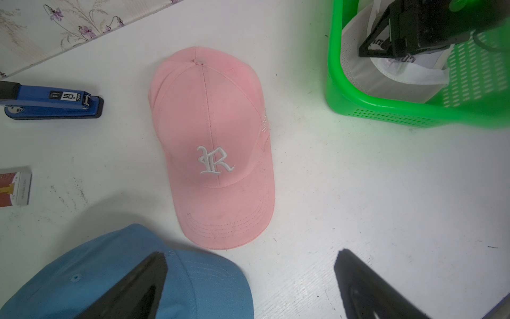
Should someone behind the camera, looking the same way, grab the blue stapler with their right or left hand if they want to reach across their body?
right

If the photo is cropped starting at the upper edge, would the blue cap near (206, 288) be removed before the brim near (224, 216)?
no

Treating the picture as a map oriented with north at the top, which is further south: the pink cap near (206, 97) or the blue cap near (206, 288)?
the blue cap

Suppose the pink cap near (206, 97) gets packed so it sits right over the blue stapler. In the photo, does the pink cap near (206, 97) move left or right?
left

